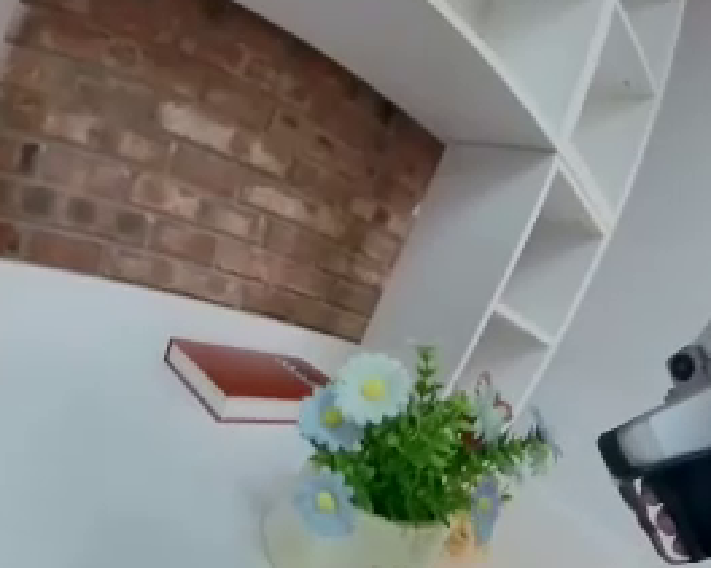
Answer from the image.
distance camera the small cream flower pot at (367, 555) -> About 21.3 centimetres
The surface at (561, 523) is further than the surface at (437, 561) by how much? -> About 27.8 centimetres
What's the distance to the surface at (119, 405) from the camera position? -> About 36.0 centimetres
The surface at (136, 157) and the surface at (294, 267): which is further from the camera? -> The surface at (294, 267)
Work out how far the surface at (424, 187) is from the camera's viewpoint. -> About 93.5 centimetres
